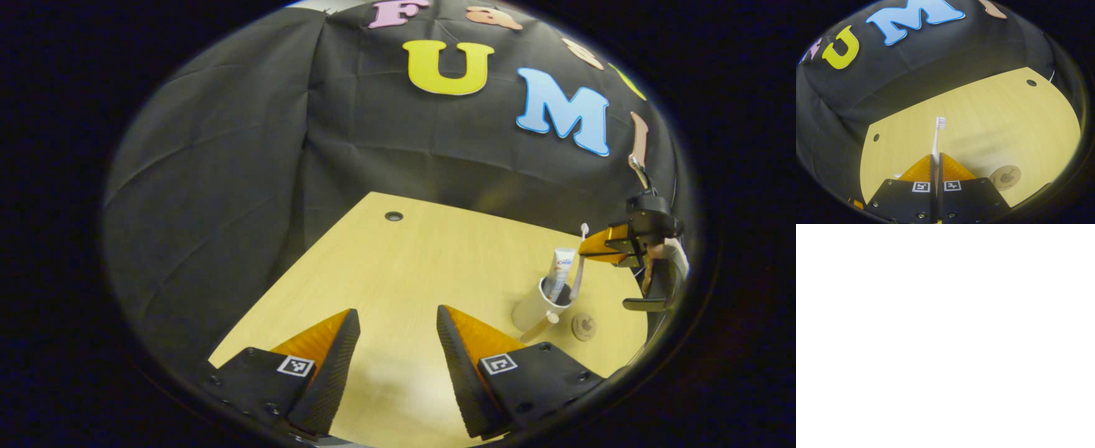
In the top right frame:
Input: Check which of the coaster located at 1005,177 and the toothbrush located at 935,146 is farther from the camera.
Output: The coaster, by depth.
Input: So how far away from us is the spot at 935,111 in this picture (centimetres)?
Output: It's 42.8 cm away.
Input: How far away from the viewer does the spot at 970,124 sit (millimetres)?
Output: 331 mm or so.
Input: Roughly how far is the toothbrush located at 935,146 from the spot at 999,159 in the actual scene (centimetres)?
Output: 20.2 cm
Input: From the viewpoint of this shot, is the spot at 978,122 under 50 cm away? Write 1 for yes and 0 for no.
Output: 1
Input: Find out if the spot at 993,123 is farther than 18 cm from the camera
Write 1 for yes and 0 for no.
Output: 1
